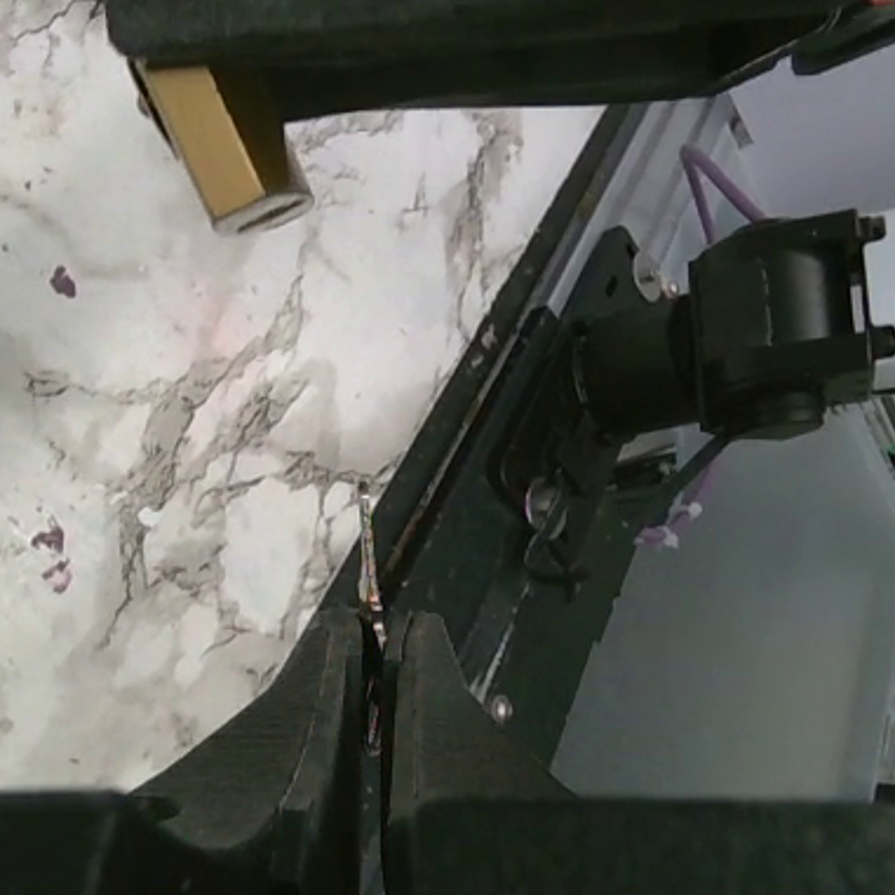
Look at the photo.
The brass padlock located at [219, 120] appears at a camera distance of 10.2 cm.
Lengthwise, the brass padlock located at [219, 120] comes in at around 2.0 cm.
